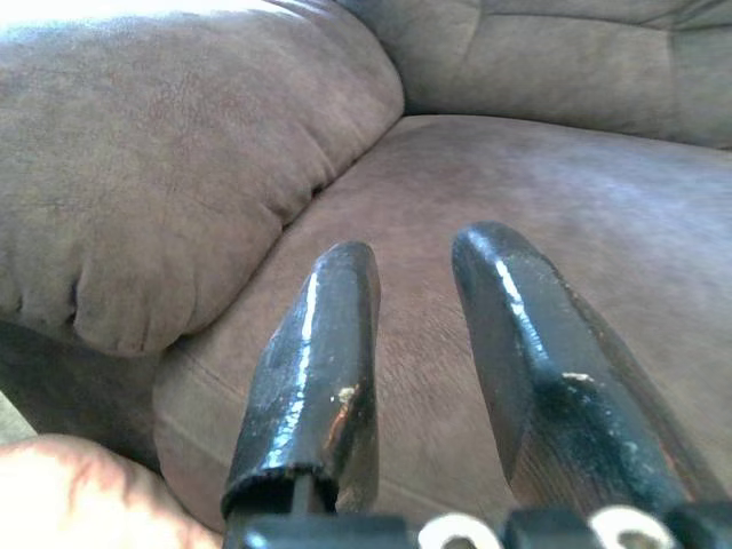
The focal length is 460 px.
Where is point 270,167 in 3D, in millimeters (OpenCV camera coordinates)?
(-70, -69, 328)

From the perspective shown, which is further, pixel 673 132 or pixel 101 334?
pixel 673 132

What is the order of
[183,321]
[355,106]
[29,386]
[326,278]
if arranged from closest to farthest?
1. [326,278]
2. [183,321]
3. [29,386]
4. [355,106]

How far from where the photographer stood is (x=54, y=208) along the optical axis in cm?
21.6

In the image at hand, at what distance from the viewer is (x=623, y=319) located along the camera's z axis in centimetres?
27.4

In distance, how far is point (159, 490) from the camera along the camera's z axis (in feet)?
1.17

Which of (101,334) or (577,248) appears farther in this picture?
(577,248)

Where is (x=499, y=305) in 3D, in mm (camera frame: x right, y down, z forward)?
(20, 7, 70)

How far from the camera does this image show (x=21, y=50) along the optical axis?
0.25 m

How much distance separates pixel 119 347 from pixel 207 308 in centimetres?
5.1

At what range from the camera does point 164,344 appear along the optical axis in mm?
259

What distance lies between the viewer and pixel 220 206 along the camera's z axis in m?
0.28

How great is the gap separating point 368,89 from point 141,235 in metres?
0.36

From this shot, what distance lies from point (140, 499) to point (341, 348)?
36.2 centimetres

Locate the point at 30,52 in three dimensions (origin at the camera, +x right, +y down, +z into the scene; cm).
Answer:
(-19.0, -11.9, 25.6)

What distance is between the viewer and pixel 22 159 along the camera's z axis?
217mm

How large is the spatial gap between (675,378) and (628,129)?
1.412ft

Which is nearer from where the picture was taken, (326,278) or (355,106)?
(326,278)

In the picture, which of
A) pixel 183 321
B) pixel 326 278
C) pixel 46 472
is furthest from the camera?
pixel 46 472

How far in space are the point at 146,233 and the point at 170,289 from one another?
3.2 centimetres

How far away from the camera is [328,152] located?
410 millimetres

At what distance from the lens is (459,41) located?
22.88 inches

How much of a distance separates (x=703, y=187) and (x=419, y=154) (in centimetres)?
26.0
